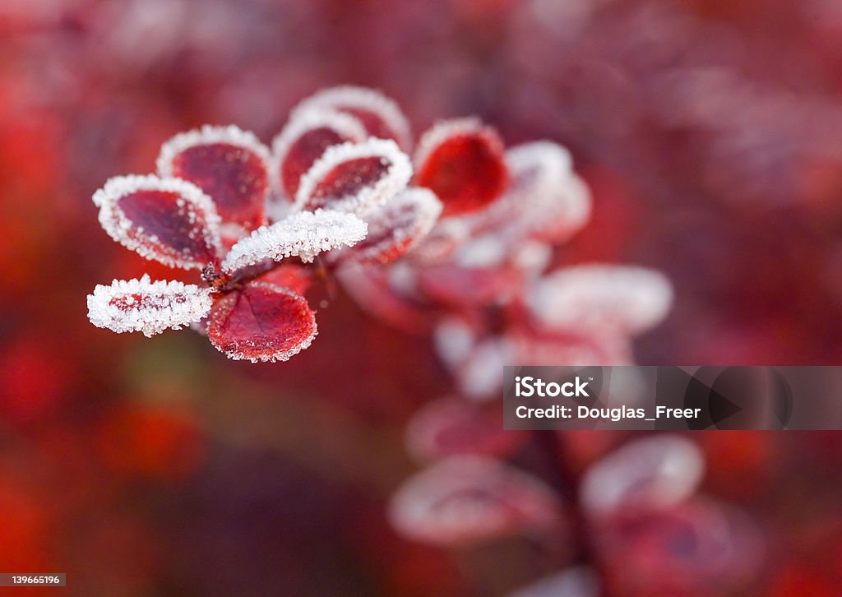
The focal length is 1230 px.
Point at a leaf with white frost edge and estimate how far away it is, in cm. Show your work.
Location: (296, 238)
Opposite edges: (222, 261), (363, 221)
Apparent span = sqrt((363 - 222)^2 + (261 - 221)^2) = 147 px
Real span: about 1.6 cm
Depth = focal length * real span / apparent span = 1230 * 1.6 / 147 = 13.4 cm
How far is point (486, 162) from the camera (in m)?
0.164
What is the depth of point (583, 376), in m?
0.217
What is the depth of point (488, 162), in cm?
16.4
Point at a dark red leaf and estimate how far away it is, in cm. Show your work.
Location: (161, 219)
Opposite edges: (97, 193), (218, 245)
Apparent span = sqrt((218 - 97)^2 + (245 - 193)^2) = 132 px
Real span: about 1.6 cm
Depth = focal length * real span / apparent span = 1230 * 1.6 / 132 = 14.9 cm
